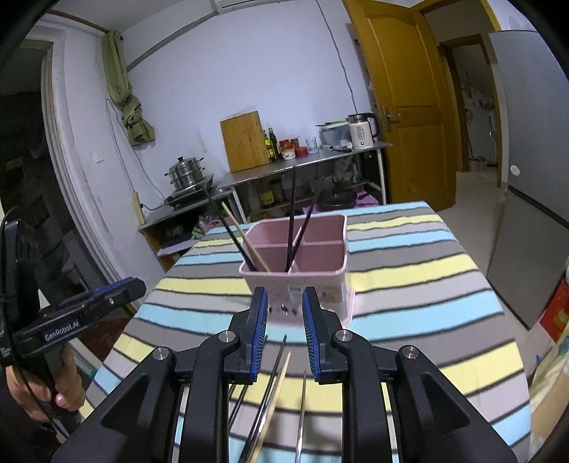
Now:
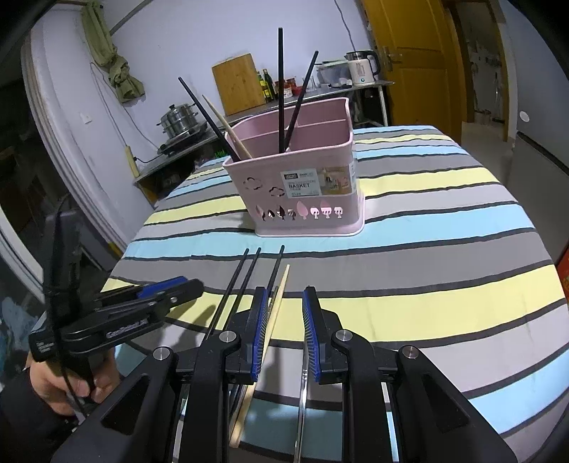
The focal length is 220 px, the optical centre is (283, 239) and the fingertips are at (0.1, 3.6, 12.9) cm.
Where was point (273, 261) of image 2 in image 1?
[277, 348]
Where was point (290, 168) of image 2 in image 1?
[295, 283]
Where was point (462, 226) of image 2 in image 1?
[433, 320]
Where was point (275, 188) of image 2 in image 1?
[282, 294]
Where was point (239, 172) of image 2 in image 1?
[253, 279]
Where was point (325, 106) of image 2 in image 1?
[327, 224]
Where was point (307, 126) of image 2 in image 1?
[311, 245]
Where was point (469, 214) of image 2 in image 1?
[441, 309]
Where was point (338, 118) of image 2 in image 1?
[337, 239]
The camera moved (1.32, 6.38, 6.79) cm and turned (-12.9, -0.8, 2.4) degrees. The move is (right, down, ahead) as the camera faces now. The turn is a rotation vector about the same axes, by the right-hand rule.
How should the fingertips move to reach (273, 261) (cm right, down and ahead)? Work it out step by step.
In image 1: (277, 348)
Lens distortion: too large to triangulate
Depth by eye ≈ 25.5 cm
Right of the camera = (x - centre x) × depth / focal length = (273 - 283) × 25.5 / 220 = -1.2 cm
Down from the camera = (y - centre y) × depth / focal length = (261 - 239) × 25.5 / 220 = 2.5 cm
Offset = (right, down, depth) - fingertips = (-1.2, 2.5, 25.5) - (0.1, 3.6, 12.9) = (-1.3, -1.1, 12.6) cm
Between the fingers? no
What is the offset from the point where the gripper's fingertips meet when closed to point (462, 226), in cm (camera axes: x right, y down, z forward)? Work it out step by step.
In image 1: (433, 320)
Lens distortion: too large to triangulate
Depth by eye ≈ 18.8 cm
Right of the camera ≈ 20.6 cm
Down from the camera ≈ -1.4 cm
Offset = (right, down, depth) - fingertips = (20.6, -1.4, 18.8) - (0.1, 3.6, 12.9) = (20.5, -5.0, 5.9) cm
Between the fingers? no
